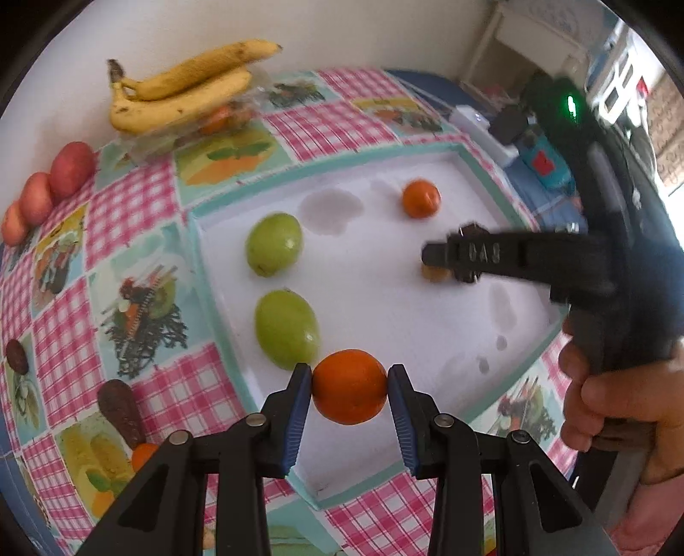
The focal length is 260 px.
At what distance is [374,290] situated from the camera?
0.194m

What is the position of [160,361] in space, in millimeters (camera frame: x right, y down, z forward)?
(-137, 44, 155)

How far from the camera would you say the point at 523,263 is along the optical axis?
2.83 inches

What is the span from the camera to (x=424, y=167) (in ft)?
0.809

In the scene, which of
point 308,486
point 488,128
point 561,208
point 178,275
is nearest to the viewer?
point 308,486

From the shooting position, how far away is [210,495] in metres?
0.130

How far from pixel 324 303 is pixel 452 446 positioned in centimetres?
13.8

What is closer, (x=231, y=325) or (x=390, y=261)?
(x=231, y=325)

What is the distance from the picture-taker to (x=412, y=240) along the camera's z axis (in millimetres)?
214

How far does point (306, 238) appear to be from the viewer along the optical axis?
7.82 inches

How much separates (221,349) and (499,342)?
216 mm

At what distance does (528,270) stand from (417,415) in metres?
0.059

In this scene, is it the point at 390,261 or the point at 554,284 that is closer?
the point at 554,284

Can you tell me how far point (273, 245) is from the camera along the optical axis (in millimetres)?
159

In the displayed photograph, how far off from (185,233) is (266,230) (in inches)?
3.49

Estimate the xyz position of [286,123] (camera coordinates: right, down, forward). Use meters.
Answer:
(-0.068, -0.204, 0.246)

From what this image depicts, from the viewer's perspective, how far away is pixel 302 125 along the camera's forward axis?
0.800 feet
